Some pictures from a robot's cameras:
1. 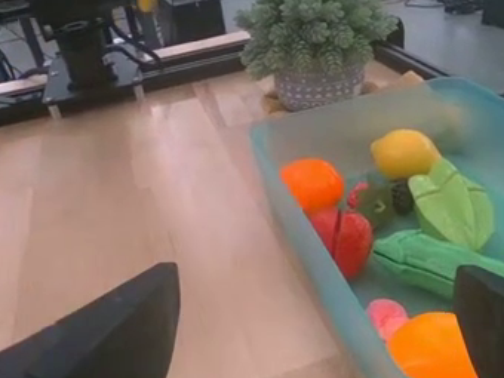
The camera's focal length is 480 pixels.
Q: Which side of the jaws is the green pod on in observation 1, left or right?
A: Right
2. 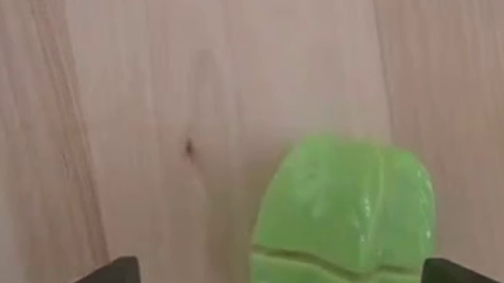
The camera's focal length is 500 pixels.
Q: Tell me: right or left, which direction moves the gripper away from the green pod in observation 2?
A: Left
